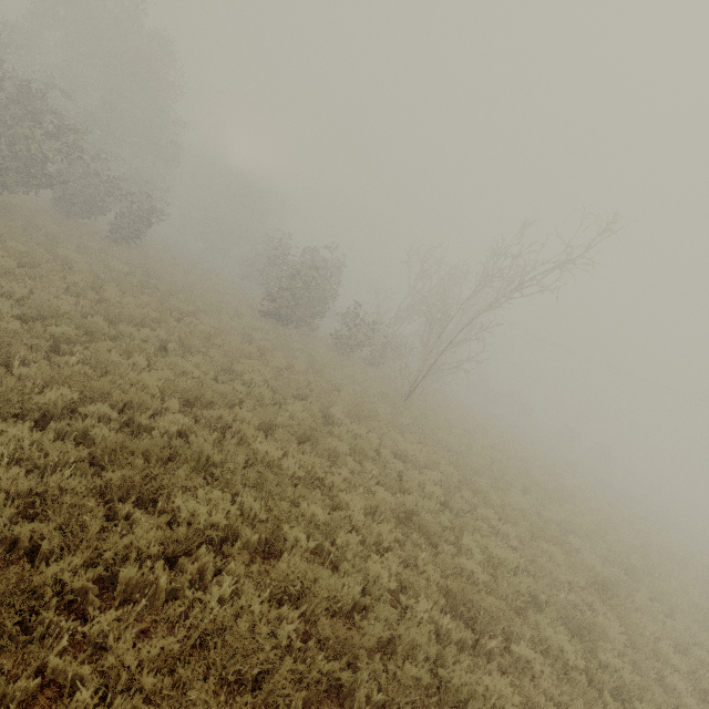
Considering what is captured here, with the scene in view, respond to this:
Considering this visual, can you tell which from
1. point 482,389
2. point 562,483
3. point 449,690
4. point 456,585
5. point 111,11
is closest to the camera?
point 449,690

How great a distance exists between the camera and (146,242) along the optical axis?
3344cm

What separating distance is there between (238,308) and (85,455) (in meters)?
18.3

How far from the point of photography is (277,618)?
4.18m

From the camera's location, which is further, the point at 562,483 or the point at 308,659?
the point at 562,483

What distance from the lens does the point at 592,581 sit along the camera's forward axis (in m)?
8.88

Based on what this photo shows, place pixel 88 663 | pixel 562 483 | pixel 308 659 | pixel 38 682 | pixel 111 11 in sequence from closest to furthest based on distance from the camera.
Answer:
pixel 38 682 < pixel 88 663 < pixel 308 659 < pixel 562 483 < pixel 111 11

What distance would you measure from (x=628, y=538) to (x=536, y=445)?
1320 cm

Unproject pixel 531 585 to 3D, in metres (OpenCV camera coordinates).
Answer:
(3.70, 4.84, 7.43)

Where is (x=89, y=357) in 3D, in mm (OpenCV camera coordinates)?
(-5607, 59, 7492)

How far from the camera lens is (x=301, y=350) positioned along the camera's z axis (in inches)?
772

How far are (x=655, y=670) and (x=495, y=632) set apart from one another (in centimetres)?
395

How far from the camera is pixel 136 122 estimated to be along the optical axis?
1222 inches

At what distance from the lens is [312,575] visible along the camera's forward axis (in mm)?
4746

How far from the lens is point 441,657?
4742 millimetres

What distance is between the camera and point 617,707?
5309 mm

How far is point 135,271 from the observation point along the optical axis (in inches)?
672

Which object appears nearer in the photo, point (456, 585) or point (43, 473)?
point (43, 473)

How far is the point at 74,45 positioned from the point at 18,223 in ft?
67.0

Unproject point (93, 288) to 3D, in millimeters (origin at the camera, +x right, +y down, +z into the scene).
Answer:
(-8751, -2211, 11891)

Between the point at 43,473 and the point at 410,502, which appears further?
the point at 410,502
